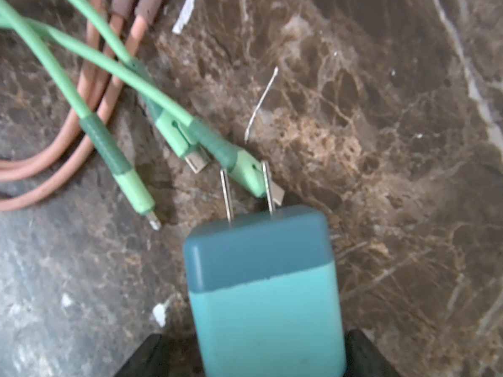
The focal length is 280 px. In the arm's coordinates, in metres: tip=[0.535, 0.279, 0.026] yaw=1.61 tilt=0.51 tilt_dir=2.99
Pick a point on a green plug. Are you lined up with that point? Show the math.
Green plug: at (94, 128)
Where the gripper would land: (252, 347)
Error right in the image ≈ -0.047 m
Error up in the image ≈ 0.066 m
Image right, in the arm's axes = (cos(yaw), sin(yaw)) = (cos(1.61), sin(1.61)) = (-0.039, 0.999)
Image up, in the arm's axes = (-sin(yaw), cos(yaw)) = (-0.999, -0.039)
Move = error right × image right + error up × image up = -0.047 × (-0.039, 0.999) + 0.066 × (-0.999, -0.039) = (-0.064, -0.050) m
Goal = tip + move = (0.535, 0.279) + (-0.064, -0.050) = (0.471, 0.229) m
Length of the move = √((-0.064)² + (-0.050)²) = 0.081 m
Lined up (within 0.02 m)? 0.081 ≥ 0.02, so no
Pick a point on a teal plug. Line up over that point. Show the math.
Teal plug: at (260, 260)
Where the gripper would land: (252, 347)
Error right in the image ≈ 0.000 m
Error up in the image ≈ 0.031 m
Image right, in the arm's axes = (cos(yaw), sin(yaw)) = (cos(1.61), sin(1.61)) = (-0.039, 0.999)
Image up, in the arm's axes = (-sin(yaw), cos(yaw)) = (-0.999, -0.039)
Move = error right × image right + error up × image up = 0.000 × (-0.039, 0.999) + 0.031 × (-0.999, -0.039) = (-0.031, -0.001) m
Goal = tip + move = (0.535, 0.279) + (-0.031, -0.001) = (0.504, 0.278) m
Length of the move = √((-0.031)² + (-0.001)²) = 0.031 m
Lined up before the move (within 0.02 m)? 0.031 ≥ 0.02, so no
